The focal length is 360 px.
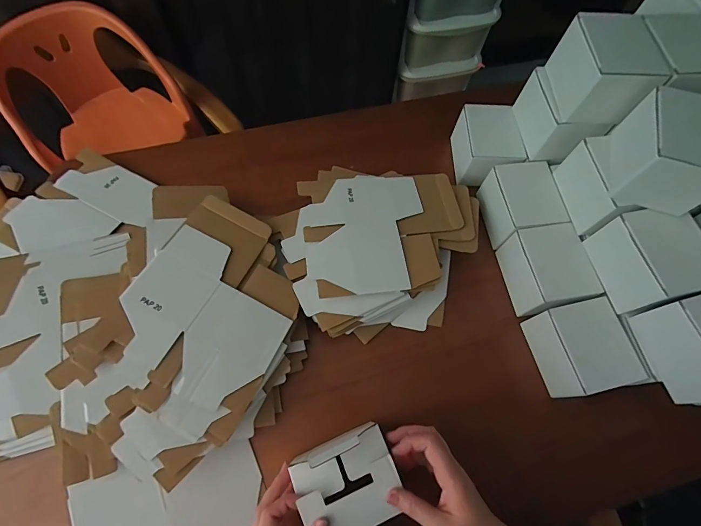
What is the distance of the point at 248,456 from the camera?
0.483 m

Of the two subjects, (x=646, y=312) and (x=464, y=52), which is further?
(x=464, y=52)

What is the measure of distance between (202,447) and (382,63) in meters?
1.272

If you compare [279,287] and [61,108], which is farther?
[61,108]

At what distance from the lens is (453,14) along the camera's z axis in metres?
1.164

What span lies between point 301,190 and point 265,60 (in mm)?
812

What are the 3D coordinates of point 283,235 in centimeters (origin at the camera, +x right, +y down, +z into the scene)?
(-10.3, -4.3, 55.8)

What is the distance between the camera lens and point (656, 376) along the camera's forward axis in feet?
1.490

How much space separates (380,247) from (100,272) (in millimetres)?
402

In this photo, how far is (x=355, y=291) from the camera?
0.507m

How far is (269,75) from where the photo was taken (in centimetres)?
119.2

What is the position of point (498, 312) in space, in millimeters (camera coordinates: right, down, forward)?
(242, 81, 593)

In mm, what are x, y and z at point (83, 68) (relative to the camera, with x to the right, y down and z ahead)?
(-644, -469, 876)

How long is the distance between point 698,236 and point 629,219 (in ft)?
0.278

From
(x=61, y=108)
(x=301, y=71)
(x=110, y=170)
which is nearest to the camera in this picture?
(x=110, y=170)

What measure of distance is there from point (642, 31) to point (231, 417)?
28.24 inches

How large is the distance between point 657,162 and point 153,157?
77.6 cm

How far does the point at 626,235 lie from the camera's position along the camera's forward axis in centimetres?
45.3

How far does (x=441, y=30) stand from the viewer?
121.9cm

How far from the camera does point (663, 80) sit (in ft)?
1.494

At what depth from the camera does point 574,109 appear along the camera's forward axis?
1.646 feet

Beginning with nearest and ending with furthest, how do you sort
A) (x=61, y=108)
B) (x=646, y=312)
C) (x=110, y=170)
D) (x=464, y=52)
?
(x=646, y=312) → (x=110, y=170) → (x=61, y=108) → (x=464, y=52)

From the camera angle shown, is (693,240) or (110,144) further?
(110,144)
